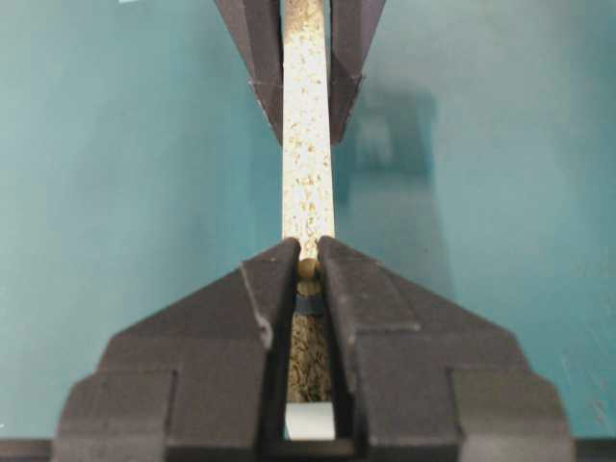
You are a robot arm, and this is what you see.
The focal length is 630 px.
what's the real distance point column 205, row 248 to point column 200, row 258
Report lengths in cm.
Around 0.4 cm
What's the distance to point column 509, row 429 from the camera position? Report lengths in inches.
Around 3.0 in
